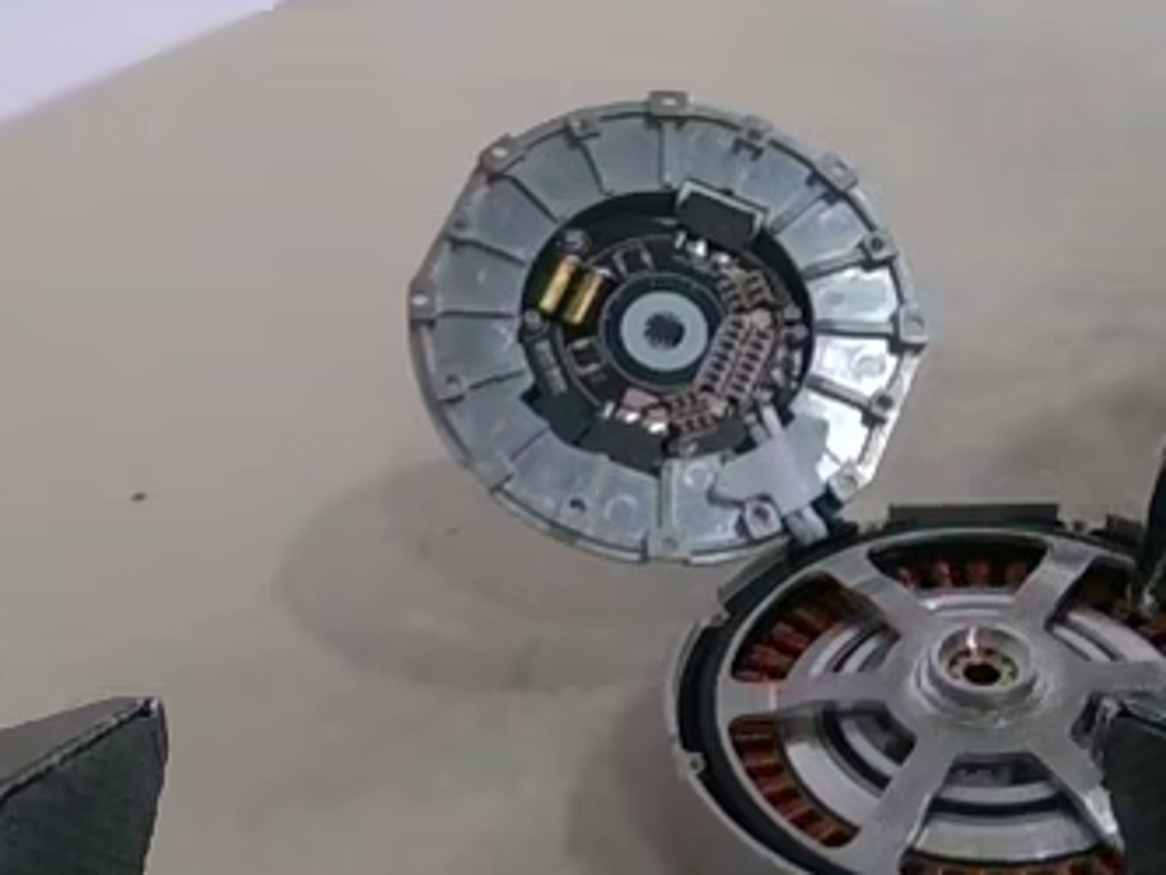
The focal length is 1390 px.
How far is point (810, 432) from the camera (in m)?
0.23
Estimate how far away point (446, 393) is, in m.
0.24
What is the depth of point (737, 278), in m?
0.23
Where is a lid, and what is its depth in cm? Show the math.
Position in the image: (663, 320)
Opposite edges: (449, 219), (884, 446)
Size in pixels = √((884 - 449)² + (446 - 219)²) = 491 px
Physical size ≈ 8.2 cm
Depth = focal length · physical size / size in pixels = 1390 · 8.2 / 491 = 23.2 cm
